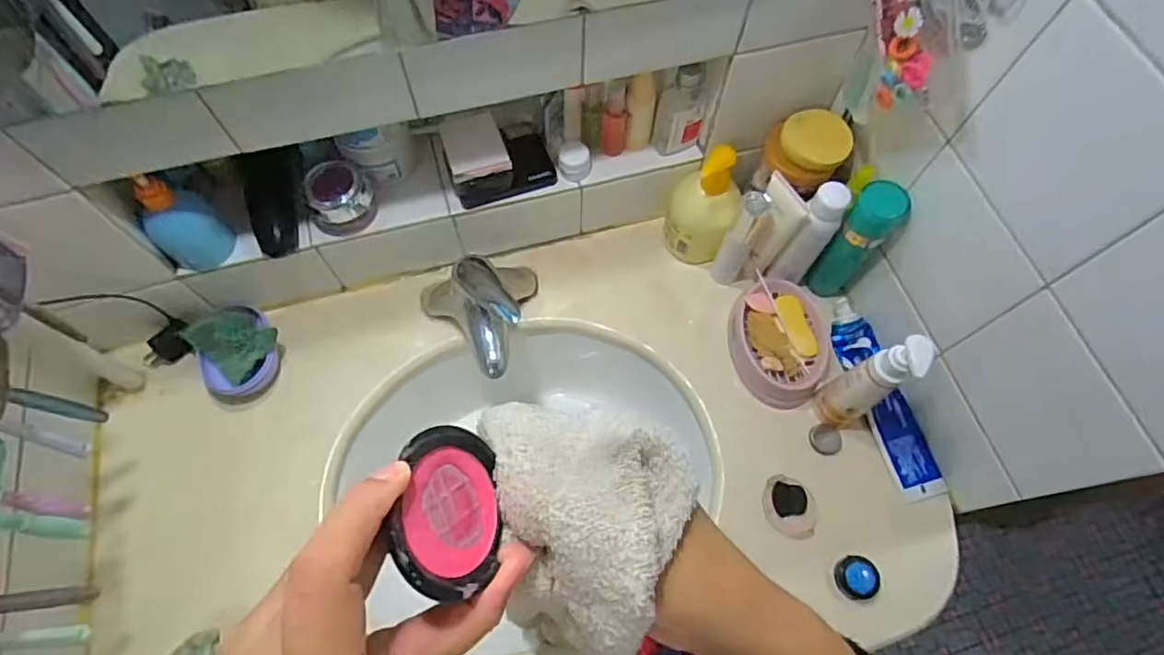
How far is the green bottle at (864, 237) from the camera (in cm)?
67.3
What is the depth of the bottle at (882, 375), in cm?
60.1
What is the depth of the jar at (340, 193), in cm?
64.1
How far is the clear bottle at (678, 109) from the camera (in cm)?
65.9
